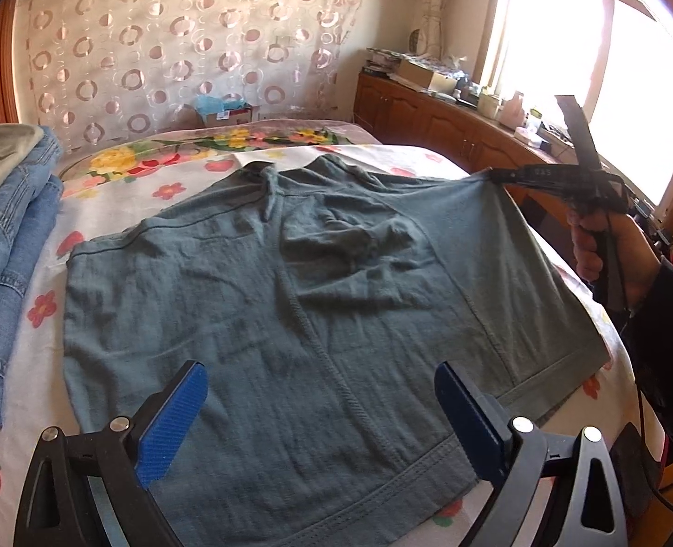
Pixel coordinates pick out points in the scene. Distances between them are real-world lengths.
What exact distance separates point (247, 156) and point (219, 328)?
0.783 feet

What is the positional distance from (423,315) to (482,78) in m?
1.912

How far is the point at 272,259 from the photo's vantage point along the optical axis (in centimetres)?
18.8

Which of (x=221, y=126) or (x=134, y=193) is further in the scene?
(x=221, y=126)

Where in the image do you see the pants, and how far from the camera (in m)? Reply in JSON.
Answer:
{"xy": [307, 310], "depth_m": 0.164}

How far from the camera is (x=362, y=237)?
0.200 metres

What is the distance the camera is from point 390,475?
0.105m

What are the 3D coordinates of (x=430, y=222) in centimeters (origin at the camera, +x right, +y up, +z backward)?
(8.5, 4.7, -24.9)

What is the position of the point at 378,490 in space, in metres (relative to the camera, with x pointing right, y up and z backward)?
(0.020, -0.094, -0.098)

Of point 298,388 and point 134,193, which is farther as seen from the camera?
point 134,193

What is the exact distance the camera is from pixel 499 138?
107.6 centimetres

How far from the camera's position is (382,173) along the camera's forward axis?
0.292 meters

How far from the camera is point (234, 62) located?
52.77 inches

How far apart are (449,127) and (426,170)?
1.240 meters

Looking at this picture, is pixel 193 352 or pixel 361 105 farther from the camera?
pixel 361 105

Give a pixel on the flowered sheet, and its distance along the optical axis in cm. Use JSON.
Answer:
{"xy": [109, 207], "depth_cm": 21.1}

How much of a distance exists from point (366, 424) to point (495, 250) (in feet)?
0.666

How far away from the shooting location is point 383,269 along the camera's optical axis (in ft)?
0.626

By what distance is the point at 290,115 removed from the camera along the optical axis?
172.6cm
